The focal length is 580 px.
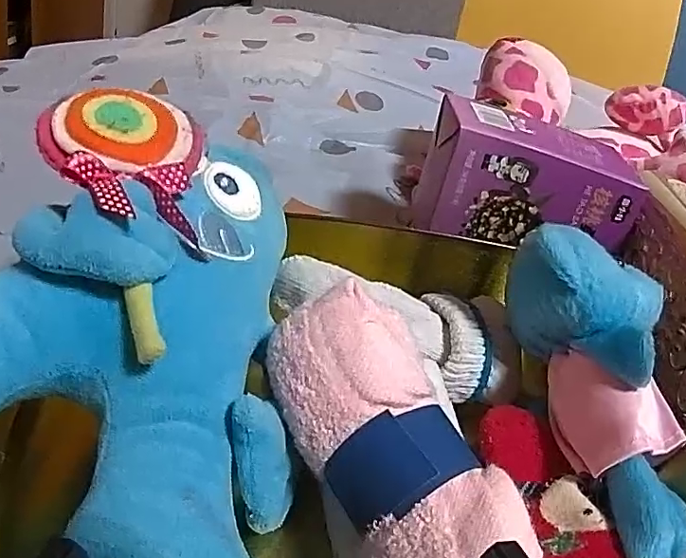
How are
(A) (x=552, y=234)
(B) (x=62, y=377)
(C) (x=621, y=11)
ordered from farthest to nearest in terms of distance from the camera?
(C) (x=621, y=11)
(A) (x=552, y=234)
(B) (x=62, y=377)

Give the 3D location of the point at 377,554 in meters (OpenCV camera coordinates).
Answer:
(0.011, 0.079, 0.156)

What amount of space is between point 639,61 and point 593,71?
0.094 m

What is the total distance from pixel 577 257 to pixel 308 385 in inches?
4.78

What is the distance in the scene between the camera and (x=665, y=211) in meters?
0.299

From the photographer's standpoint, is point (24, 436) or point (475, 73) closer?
point (24, 436)

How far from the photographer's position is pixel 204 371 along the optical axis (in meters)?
0.178

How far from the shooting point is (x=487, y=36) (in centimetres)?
95.7

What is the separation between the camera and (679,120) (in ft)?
1.309

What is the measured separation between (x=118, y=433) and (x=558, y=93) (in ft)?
1.241

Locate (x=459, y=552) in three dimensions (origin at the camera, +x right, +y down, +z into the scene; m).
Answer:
(0.033, 0.073, 0.143)

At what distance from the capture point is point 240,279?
203 millimetres

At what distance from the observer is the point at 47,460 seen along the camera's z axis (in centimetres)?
20.4

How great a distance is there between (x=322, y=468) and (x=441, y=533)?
4.7 centimetres

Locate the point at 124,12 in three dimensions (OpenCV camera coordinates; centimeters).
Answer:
(-54.9, -73.3, 136.3)

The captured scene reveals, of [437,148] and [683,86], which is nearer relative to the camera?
[437,148]

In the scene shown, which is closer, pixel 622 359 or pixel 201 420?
pixel 201 420

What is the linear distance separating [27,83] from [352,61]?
1.225 feet

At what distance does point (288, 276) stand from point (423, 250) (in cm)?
8.5

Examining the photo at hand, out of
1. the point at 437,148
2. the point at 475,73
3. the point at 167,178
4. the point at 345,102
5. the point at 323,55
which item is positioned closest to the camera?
the point at 167,178

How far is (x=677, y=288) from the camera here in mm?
274

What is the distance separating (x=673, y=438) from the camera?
0.204 m

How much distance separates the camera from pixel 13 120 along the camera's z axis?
0.463 m
